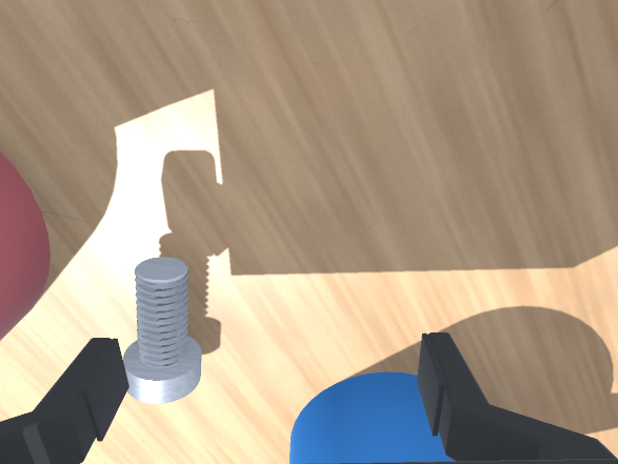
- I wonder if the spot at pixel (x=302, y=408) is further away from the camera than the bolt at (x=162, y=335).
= yes
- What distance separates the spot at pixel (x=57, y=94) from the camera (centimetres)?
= 13.1
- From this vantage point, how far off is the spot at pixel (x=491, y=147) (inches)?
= 5.4
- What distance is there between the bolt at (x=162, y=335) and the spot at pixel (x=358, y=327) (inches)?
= 2.6
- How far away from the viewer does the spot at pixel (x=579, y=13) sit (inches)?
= 4.8
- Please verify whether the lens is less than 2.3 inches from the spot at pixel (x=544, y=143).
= no
